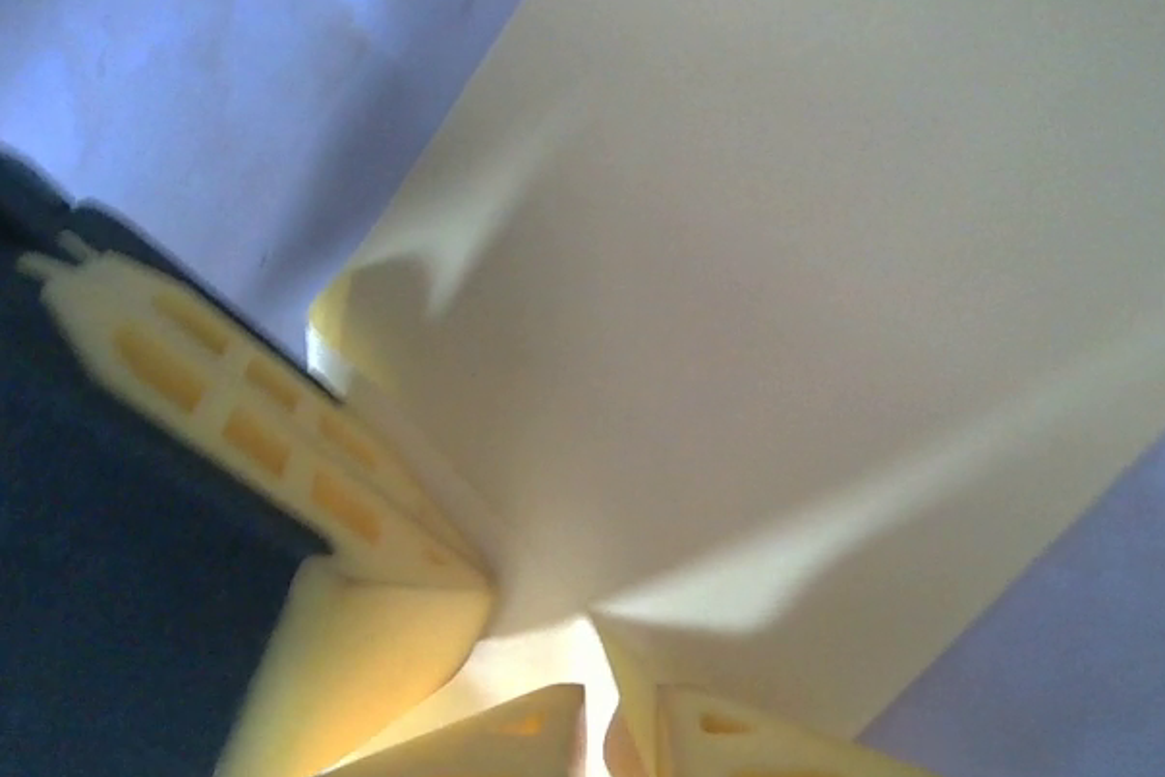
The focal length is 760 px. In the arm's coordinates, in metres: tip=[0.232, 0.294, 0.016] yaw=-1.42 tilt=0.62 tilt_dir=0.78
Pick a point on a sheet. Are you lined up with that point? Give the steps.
Sheet: pixel (829, 292)
Where the gripper would land if lowered straight down: (643, 706)
Error right in the picture ≈ 0.025 m
Error up in the picture ≈ 0.053 m
Picture right, in the arm's axes = (cos(yaw), sin(yaw)) = (cos(-1.42), sin(-1.42)) = (0.150, -0.989)
Picture up, in the arm's axes = (-sin(yaw), cos(yaw)) = (0.989, 0.150)
Move = error right · picture right + error up · picture up = 0.025 · (0.150, -0.989) + 0.053 · (0.989, 0.150) = (0.056, -0.017) m
Target = tip + move = (0.232, 0.294) + (0.056, -0.017) = (0.288, 0.277) m
Distance to move = √(0.056² + (-0.017)²) = 0.059 m
Lined up (within 0.02 m)? 0.059 ≥ 0.02, so no
